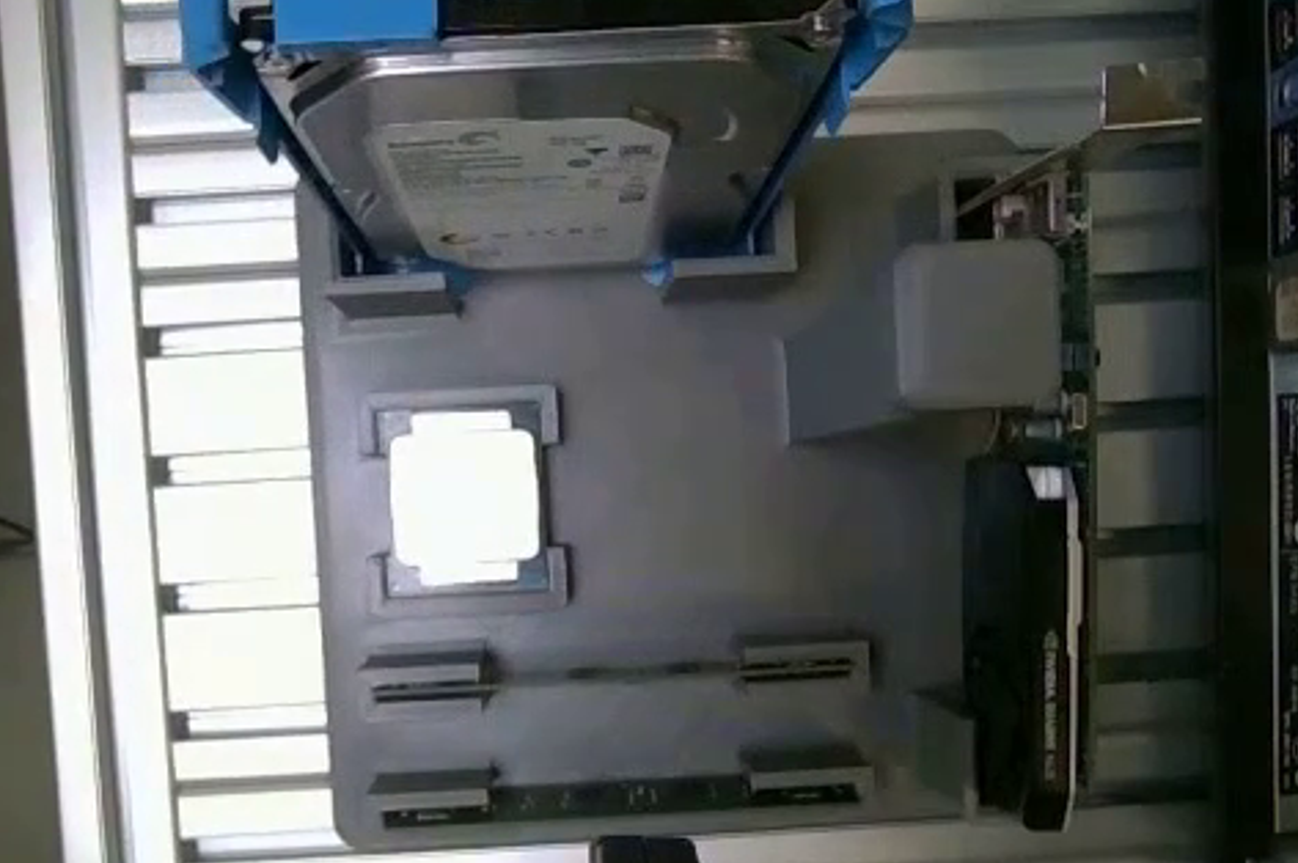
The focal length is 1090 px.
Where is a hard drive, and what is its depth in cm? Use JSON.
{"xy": [548, 105], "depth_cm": 19.6}
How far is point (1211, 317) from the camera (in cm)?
31.7
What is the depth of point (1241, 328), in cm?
31.4
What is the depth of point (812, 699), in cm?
32.7
